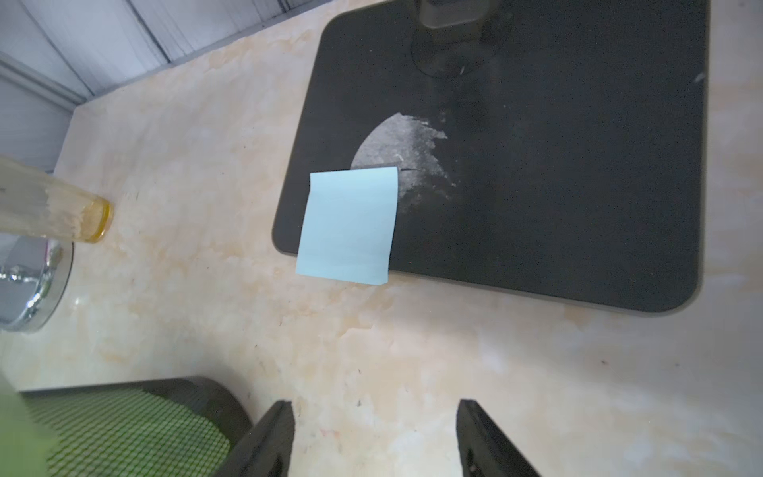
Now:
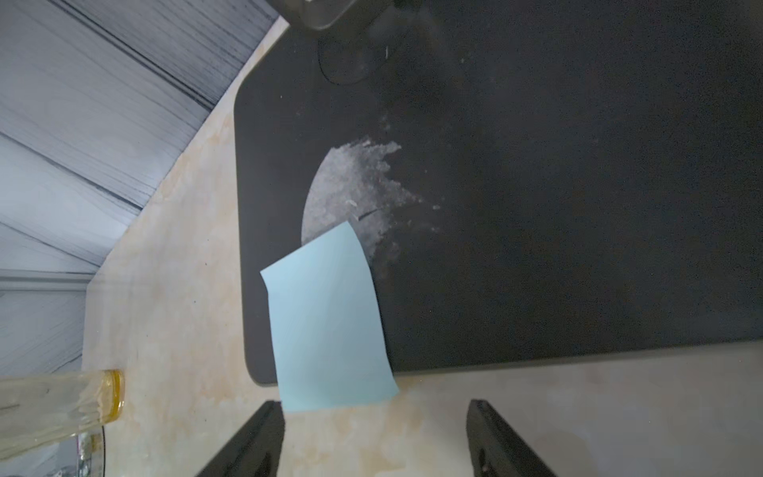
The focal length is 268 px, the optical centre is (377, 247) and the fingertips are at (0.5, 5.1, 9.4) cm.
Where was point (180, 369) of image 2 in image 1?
[189, 222]
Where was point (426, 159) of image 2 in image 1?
[459, 153]
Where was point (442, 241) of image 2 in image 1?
[449, 205]
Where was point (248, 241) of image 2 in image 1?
[302, 148]
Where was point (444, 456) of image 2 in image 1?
[399, 328]
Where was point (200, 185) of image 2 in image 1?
[259, 77]
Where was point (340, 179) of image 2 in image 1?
[397, 137]
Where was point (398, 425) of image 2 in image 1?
[375, 304]
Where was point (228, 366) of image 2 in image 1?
[245, 234]
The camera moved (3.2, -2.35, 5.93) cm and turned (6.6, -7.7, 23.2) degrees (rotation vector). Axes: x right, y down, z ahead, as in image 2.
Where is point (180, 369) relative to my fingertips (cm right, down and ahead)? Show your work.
Same point in image 1: (189, 222)
Lens distortion: small
With the camera's turn undone = (189, 222) rotated by (-6.6, 7.7, -23.2) degrees = (247, 317)
Parallax in x = 247 − 180 = 67 px
Pixels from centre = 247 − 377 = -130 px
Depth = (focal length × move right − pixels from centre × move ahead) / parallax = (268 × 3.2 − (-130) × 5.93) / 67 = (857.6 − (-770.9)) / 67 = 1628.5 / 67 = 24.3 cm
Right of the camera ≈ -18.0 cm
Down from the camera ≈ 10.3 cm
Offset = (right, down, depth) − fingertips = (-18.0, 10.3, 24.3) − (0.5, 5.1, 9.4) = (-18.5, 5.2, 14.9) cm
Is that point where the fingertips would close? no
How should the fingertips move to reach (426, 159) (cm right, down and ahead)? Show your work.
Same point in image 1: (459, 153)
Lens distortion: small, but non-square pixels can throw off triangulation
Estimated depth ≈ 11.0 cm
Right of the camera ≈ 2.0 cm
Down from the camera ≈ -3.4 cm
Offset = (right, down, depth) − fingertips = (2.0, -3.4, 11.0) − (0.5, 5.1, 9.4) = (1.5, -8.5, 1.6) cm
Is that point where the fingertips would close? no
